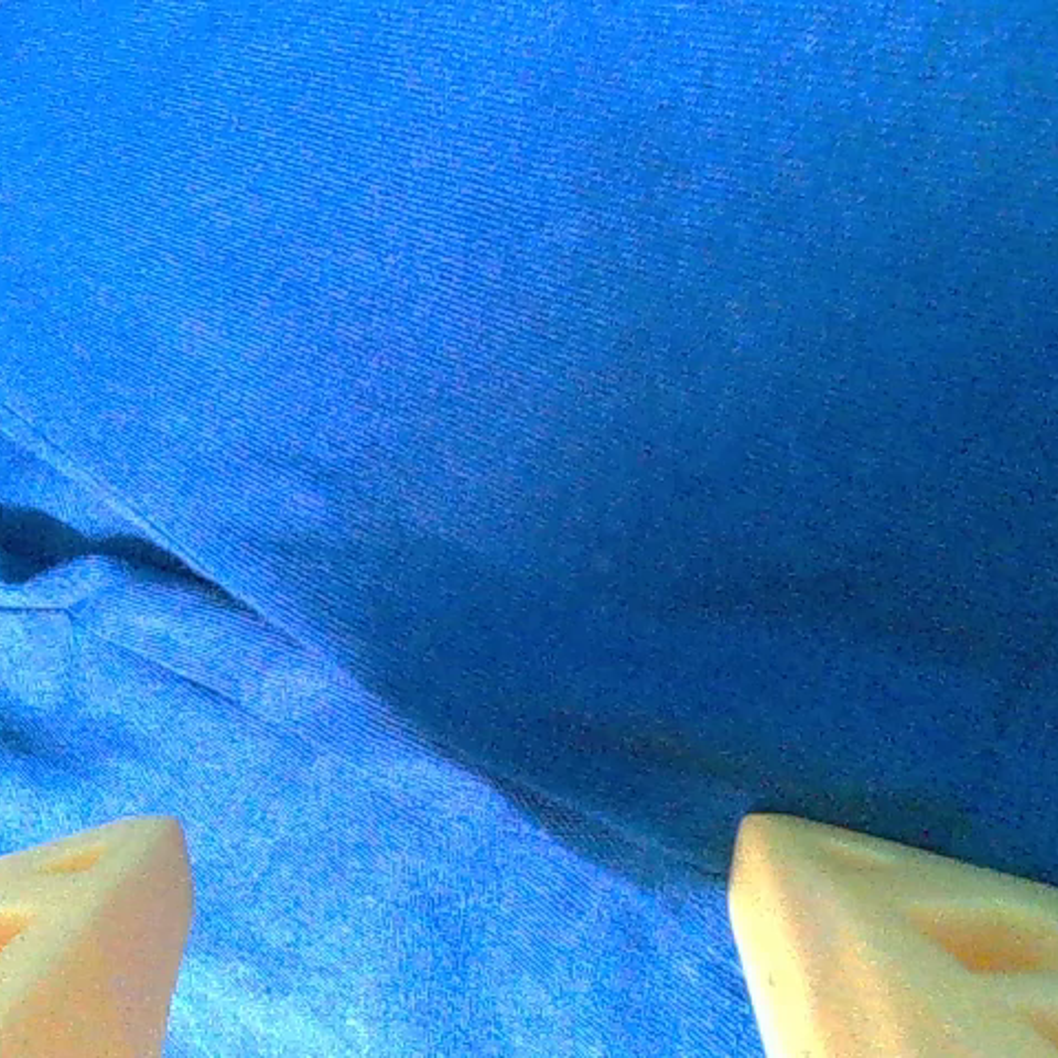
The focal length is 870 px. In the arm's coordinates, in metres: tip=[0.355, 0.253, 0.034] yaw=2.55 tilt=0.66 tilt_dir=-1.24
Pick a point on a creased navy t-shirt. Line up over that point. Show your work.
Creased navy t-shirt: at (576, 375)
Going straight down, the gripper lands at: (526, 809)
Error right in the picture ≈ 0.007 m
Error up in the picture ≈ 0.052 m
Picture right, in the arm's axes = (cos(yaw), sin(yaw)) = (cos(2.55), sin(2.55)) = (-0.830, 0.558)
Picture up, in the arm's axes = (-sin(yaw), cos(yaw)) = (-0.558, -0.830)
Move = error right * picture right + error up * picture up = 0.007 * (-0.830, 0.558) + 0.052 * (-0.558, -0.830) = (-0.035, -0.039) m
Goal = tip + move = (0.355, 0.253) + (-0.035, -0.039) = (0.320, 0.214) m
Length of the move = sqrt((-0.035)^2 + (-0.039)^2) = 0.052 m
Lined up before the move (within 0.02 m)? 0.052 >= 0.02, so no
